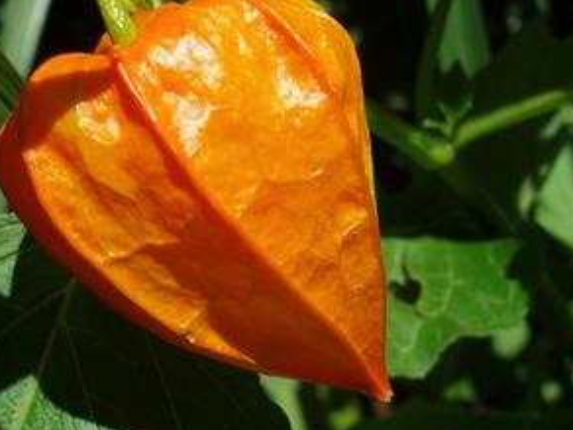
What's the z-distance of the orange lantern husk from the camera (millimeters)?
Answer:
215mm
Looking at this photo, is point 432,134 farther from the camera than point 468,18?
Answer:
no
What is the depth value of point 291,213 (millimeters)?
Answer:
218mm
